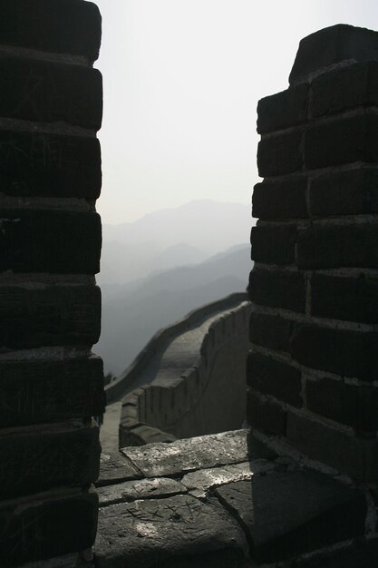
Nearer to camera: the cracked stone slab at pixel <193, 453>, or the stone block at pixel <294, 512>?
stone block
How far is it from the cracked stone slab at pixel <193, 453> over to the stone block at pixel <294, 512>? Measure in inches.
16.1
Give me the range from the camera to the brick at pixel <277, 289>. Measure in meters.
2.207
